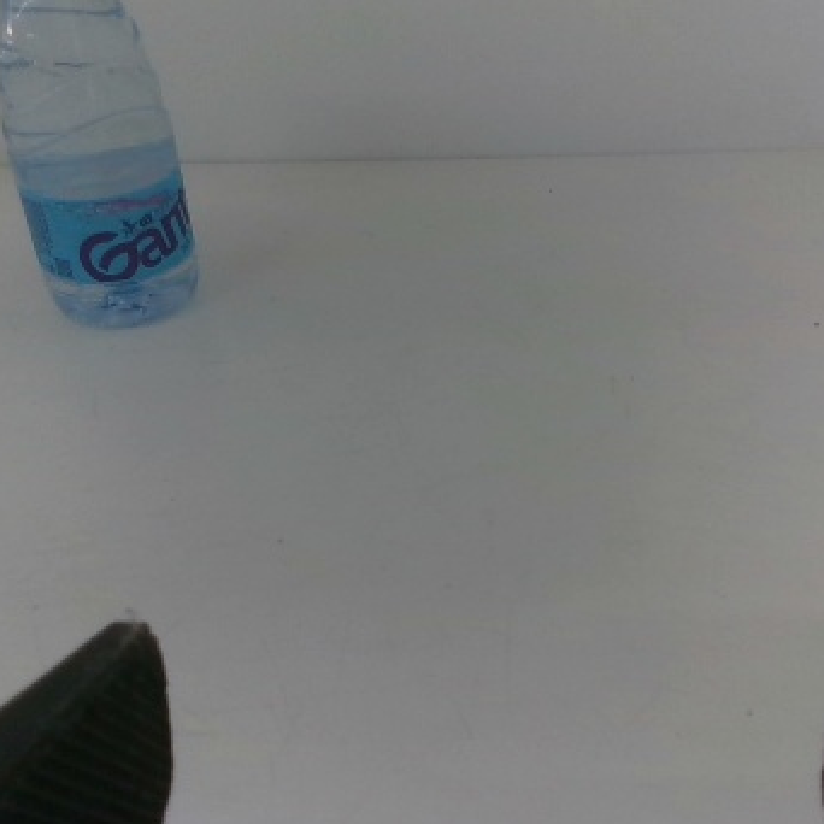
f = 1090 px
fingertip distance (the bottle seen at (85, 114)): 369 mm
